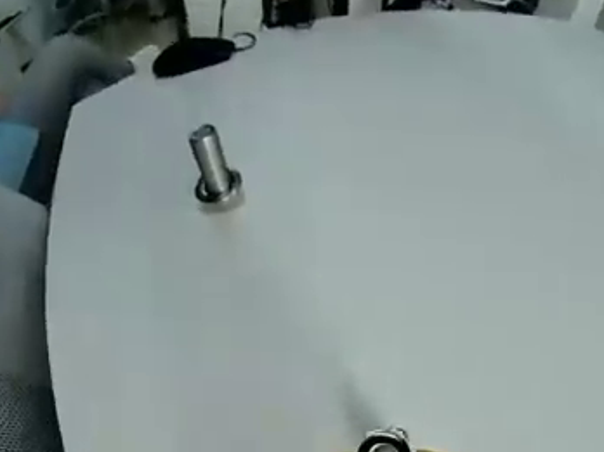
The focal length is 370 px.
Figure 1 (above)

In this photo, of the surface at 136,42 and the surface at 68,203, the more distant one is the surface at 136,42.
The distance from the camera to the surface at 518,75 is 40.2 cm.
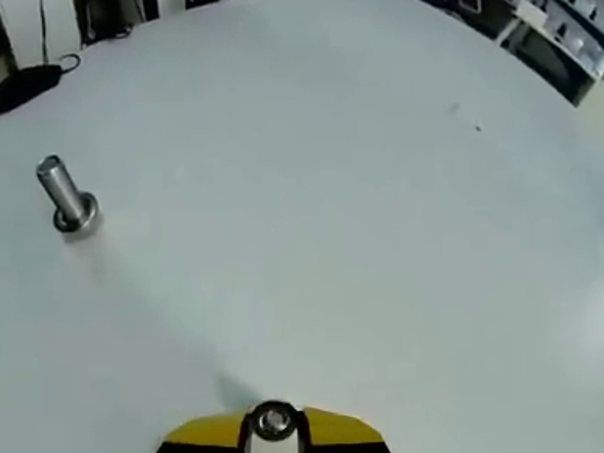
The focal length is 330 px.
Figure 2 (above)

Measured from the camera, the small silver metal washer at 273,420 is 10.8 cm away.
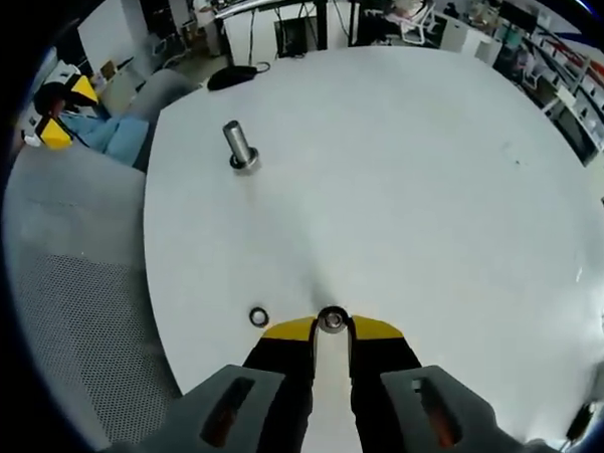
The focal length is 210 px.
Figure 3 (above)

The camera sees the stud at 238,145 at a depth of 20.8 cm.
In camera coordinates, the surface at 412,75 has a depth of 32.6 cm.
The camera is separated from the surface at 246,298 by 18.5 cm.
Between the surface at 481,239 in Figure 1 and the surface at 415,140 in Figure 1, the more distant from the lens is the surface at 415,140 in Figure 1.
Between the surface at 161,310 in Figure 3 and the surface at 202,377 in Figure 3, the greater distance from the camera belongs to the surface at 161,310 in Figure 3.
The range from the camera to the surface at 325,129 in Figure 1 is 32.7 cm.
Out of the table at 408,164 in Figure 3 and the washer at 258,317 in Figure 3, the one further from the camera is the table.
